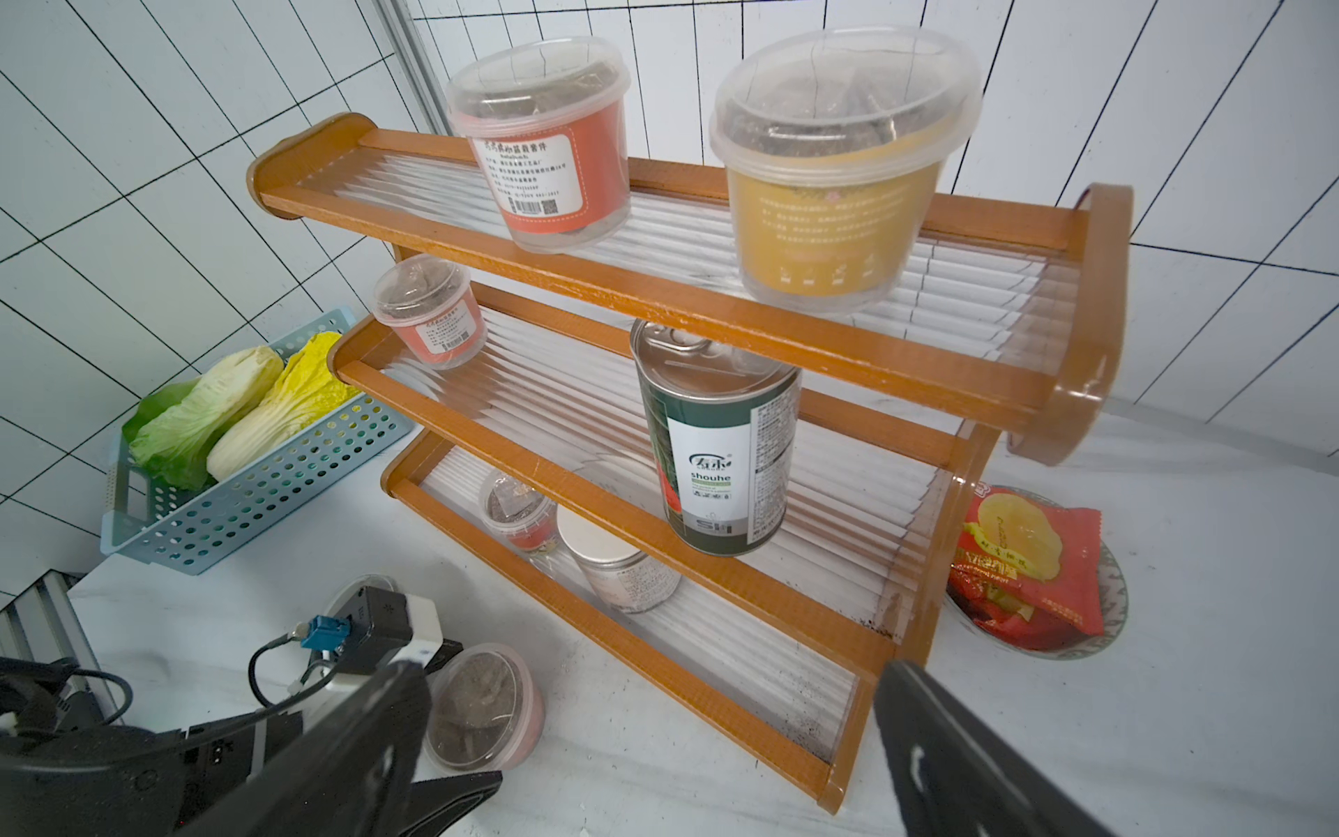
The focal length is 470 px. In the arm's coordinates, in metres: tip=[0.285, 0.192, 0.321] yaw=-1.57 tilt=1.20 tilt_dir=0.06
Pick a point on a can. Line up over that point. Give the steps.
Can: pixel (634, 582)
Where the gripper would land: (717, 816)
Gap right in the image ≈ -0.048 m
Gap up in the image ≈ 0.124 m
Image right, in the arm's axes = (cos(yaw), sin(yaw)) = (cos(-1.57), sin(-1.57)) = (0.001, -1.000)
Image up, in the arm's axes = (-sin(yaw), cos(yaw)) = (1.000, 0.001)
Move = gap right · image right + gap up · image up = -0.048 · (0.001, -1.000) + 0.124 · (1.000, 0.001) = (0.124, 0.048) m
Goal = tip + move = (0.285, 0.192) + (0.124, 0.048) = (0.409, 0.240) m
Distance to move = √(0.124² + 0.048²) = 0.133 m
Already lined up (within 0.02 m)? 0.133 ≥ 0.02, so no
